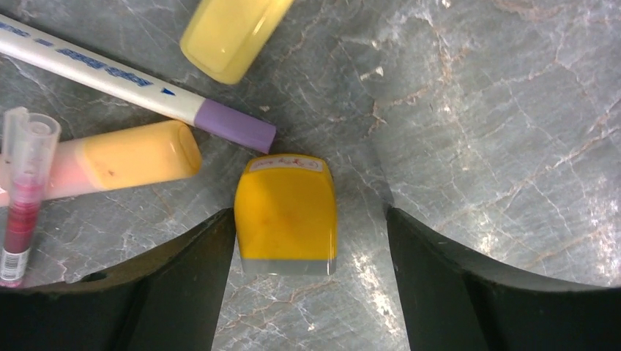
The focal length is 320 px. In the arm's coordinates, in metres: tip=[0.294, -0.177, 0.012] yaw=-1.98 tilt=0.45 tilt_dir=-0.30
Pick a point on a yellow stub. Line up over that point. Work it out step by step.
Yellow stub: at (285, 201)
Going straight down, the gripper lands at: (311, 215)
Error right in the image ≈ -0.008 m
Error up in the image ≈ 0.021 m
Image right, in the arm's axes = (cos(yaw), sin(yaw)) = (cos(-1.98), sin(-1.98)) = (-0.398, -0.917)
Image up, in the arm's axes = (-sin(yaw), cos(yaw)) = (0.917, -0.398)
Move = error right × image right + error up × image up = -0.008 × (-0.398, -0.917) + 0.021 × (0.917, -0.398) = (0.022, -0.001) m
New position = tip + move = (0.294, -0.177) + (0.022, -0.001) = (0.316, -0.178) m
Distance to move = √(0.022² + (-0.001)²) = 0.022 m
Already lined up (within 0.02 m)? 0.022 ≥ 0.02, so no
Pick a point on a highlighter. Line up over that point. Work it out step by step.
Highlighter: at (143, 155)
Going straight down, the gripper lands at: (311, 215)
Error right in the image ≈ -0.064 m
Error up in the image ≈ 0.037 m
Image right, in the arm's axes = (cos(yaw), sin(yaw)) = (cos(-1.98), sin(-1.98)) = (-0.398, -0.917)
Image up, in the arm's axes = (-sin(yaw), cos(yaw)) = (0.917, -0.398)
Move = error right × image right + error up × image up = -0.064 × (-0.398, -0.917) + 0.037 × (0.917, -0.398) = (0.059, 0.044) m
New position = tip + move = (0.294, -0.177) + (0.059, 0.044) = (0.353, -0.133) m
Distance to move = √(0.059² + 0.044²) = 0.074 m
Already lined up (within 0.02 m)? 0.074 ≥ 0.02, so no
